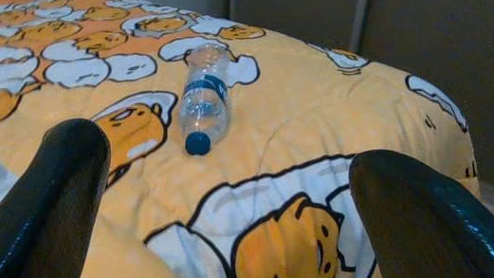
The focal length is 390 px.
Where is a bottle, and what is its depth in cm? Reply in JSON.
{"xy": [206, 103], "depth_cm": 47.6}
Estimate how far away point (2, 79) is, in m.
0.630
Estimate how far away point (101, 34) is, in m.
0.837
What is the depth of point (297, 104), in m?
0.529
